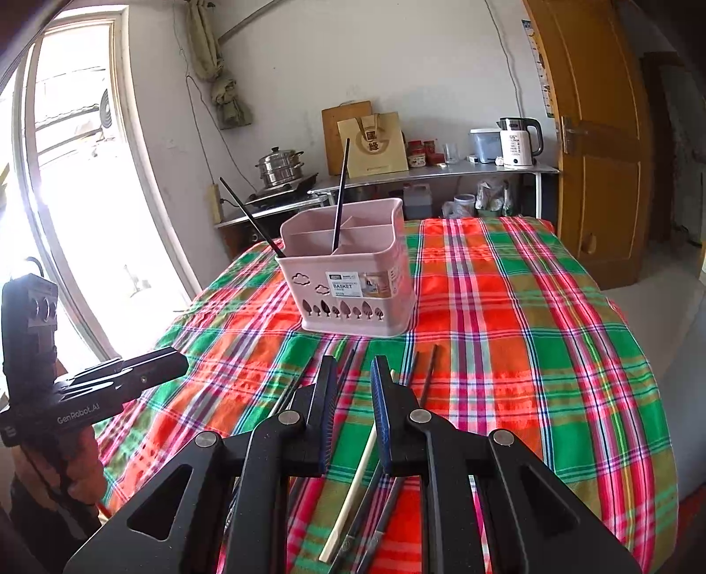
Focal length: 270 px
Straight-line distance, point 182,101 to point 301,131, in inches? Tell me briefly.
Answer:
Just about 31.4 inches.
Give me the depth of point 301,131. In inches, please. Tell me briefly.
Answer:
Around 57.9 inches.
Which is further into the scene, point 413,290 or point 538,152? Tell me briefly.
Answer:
Point 538,152 is more distant.
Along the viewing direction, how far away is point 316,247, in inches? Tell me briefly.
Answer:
Estimated at 13.4 inches.
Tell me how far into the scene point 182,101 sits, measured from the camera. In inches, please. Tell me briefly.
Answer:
Depth: 40.5 inches.
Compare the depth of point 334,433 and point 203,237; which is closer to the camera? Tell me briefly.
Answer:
The closer one is point 334,433.
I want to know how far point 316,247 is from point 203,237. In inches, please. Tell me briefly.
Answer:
Around 52.4 inches.
